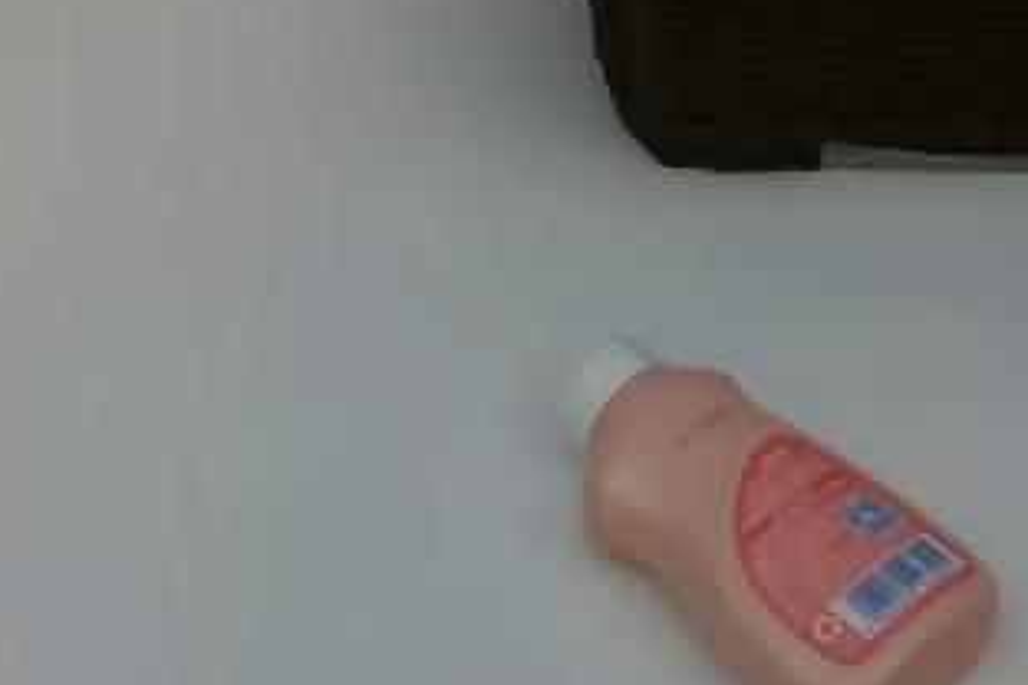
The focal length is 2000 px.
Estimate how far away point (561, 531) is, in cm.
46.0
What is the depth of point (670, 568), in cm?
43.4
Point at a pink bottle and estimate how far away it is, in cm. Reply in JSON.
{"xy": [825, 584], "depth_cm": 41.0}
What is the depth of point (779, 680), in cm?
40.9
